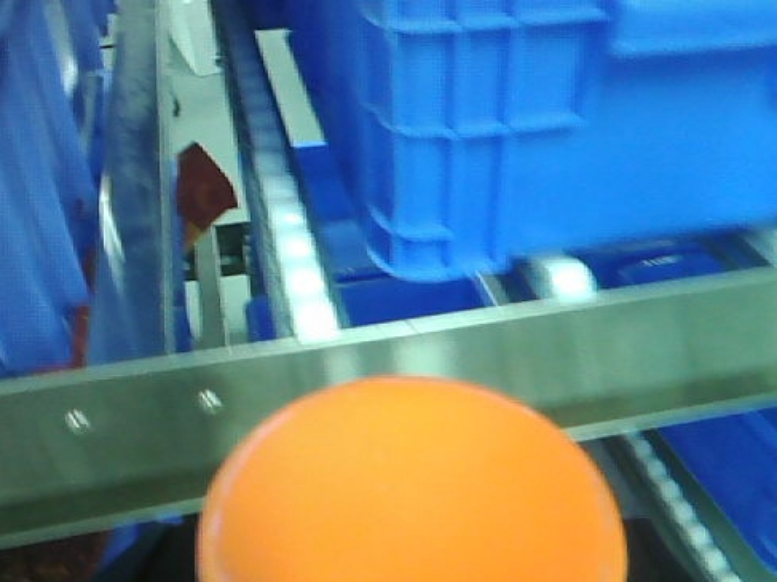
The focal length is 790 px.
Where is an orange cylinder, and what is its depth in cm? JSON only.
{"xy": [410, 541], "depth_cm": 8.2}
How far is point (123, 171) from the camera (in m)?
0.485
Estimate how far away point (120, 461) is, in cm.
36.0
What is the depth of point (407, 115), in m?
0.386
